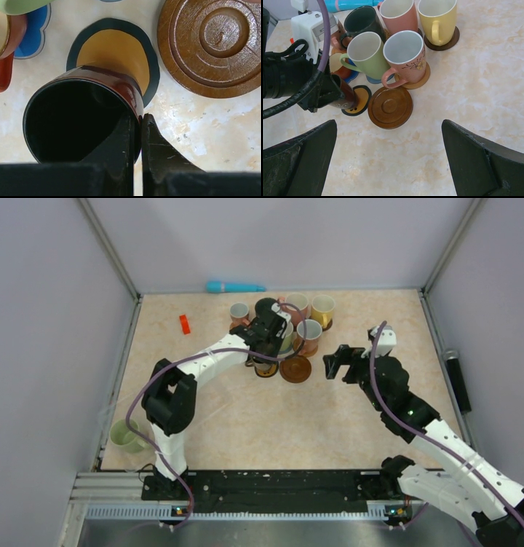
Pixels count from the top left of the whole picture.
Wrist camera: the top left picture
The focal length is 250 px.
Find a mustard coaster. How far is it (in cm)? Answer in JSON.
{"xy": [117, 51], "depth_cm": 21.6}
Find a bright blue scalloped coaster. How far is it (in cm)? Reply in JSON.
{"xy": [36, 24], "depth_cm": 21.0}
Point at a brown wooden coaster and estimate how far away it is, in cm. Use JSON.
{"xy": [225, 30], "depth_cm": 20.5}
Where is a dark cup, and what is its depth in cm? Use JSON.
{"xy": [73, 123], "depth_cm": 17.4}
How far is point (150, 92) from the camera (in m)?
0.226
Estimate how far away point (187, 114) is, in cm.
23.2
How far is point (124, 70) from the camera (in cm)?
21.9
